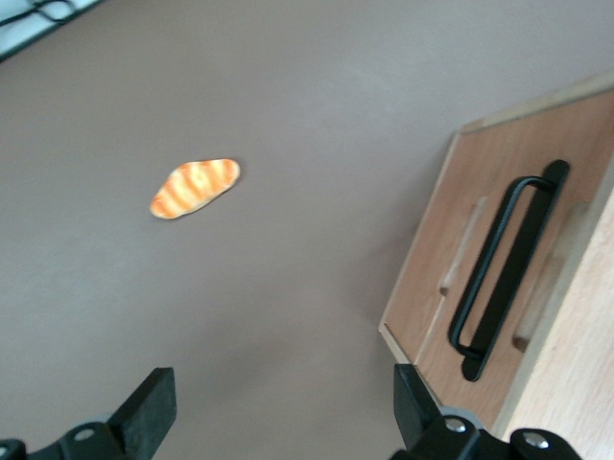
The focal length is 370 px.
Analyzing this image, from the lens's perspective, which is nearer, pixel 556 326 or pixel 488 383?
pixel 556 326

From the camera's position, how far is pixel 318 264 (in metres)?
0.576

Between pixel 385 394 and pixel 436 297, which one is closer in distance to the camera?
pixel 436 297

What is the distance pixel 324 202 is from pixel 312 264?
9.8 centimetres

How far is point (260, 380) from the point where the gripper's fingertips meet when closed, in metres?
0.472

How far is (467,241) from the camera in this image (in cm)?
42.1

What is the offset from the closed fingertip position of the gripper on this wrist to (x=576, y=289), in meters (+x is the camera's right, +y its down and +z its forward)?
(0.197, -0.015, 0.094)

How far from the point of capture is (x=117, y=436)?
109 mm

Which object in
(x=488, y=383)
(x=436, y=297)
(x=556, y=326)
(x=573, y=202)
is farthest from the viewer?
(x=436, y=297)

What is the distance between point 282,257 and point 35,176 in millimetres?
376

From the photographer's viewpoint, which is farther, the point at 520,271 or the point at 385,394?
the point at 385,394

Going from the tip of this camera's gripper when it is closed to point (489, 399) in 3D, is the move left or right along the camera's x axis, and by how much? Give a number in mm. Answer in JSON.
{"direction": "right", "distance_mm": 159}

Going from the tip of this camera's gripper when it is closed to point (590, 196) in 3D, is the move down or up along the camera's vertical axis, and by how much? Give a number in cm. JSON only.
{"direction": "up", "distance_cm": 8.1}

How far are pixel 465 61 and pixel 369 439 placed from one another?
0.618 m

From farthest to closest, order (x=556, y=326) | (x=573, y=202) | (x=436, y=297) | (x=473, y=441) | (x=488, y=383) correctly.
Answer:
(x=436, y=297), (x=488, y=383), (x=573, y=202), (x=556, y=326), (x=473, y=441)

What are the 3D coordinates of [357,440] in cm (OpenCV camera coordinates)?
(7.9, 34.2, 61.7)

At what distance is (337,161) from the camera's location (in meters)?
0.559

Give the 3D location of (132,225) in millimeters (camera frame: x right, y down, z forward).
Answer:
(-264, -15, 552)

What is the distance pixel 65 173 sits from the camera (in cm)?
53.8

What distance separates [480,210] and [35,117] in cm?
60.9

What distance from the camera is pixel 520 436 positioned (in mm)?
97

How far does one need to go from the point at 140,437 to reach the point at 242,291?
18.15 inches

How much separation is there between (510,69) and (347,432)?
24.70 inches

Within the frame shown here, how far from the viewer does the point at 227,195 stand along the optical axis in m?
0.555

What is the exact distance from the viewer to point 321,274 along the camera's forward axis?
1.899 ft

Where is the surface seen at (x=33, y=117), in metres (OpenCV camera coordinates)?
(-0.394, -0.168, 0.526)

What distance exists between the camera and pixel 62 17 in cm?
51.0
